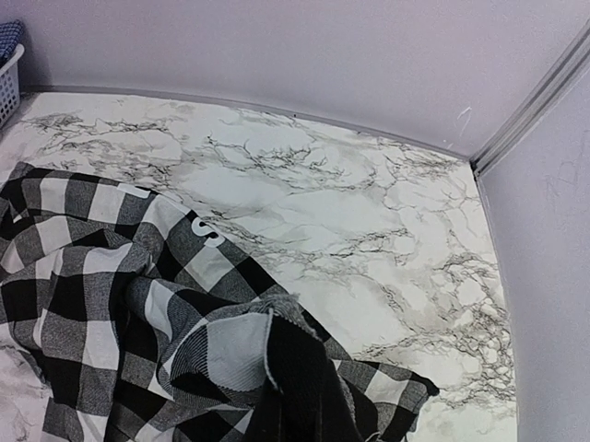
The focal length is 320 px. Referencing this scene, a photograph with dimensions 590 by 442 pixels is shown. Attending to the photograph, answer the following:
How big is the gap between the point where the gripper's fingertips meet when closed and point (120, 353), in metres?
0.182

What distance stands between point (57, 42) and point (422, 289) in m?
0.663

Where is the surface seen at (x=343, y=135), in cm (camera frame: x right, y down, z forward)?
(8.9, -13.1, 48.6)

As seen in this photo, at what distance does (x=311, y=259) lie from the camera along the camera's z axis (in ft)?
1.206

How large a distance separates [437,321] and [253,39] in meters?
0.450

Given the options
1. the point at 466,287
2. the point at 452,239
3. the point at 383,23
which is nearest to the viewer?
the point at 383,23

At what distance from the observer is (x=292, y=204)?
0.401 metres

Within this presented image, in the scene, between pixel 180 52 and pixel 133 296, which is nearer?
pixel 133 296

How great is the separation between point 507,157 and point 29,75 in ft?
2.970

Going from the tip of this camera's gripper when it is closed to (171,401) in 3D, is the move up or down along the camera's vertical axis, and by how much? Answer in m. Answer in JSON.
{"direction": "down", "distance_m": 0.104}

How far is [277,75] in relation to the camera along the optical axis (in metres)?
0.444

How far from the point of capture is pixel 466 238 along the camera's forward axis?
0.438 m

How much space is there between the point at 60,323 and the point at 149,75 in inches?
15.53

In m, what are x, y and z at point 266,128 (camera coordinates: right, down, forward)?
(-0.030, -0.134, 0.458)

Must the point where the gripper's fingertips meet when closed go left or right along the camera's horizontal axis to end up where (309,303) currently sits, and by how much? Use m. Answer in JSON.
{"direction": "right", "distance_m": 0.023}

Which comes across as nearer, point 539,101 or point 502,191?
point 539,101

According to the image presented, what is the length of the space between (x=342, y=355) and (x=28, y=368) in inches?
13.21

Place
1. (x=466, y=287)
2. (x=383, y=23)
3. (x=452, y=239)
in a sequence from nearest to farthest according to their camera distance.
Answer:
(x=383, y=23) → (x=466, y=287) → (x=452, y=239)

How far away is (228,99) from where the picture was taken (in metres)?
0.473

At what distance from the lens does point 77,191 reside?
281 mm

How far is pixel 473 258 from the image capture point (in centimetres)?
42.2

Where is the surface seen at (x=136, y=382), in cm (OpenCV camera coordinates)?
(-12.4, 13.5, 21.8)

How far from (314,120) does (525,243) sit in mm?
415

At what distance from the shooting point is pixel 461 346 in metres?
0.348

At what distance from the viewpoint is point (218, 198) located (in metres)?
0.383

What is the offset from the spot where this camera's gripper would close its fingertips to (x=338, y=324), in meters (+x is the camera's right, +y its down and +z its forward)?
(0.056, 0.065, 0.242)
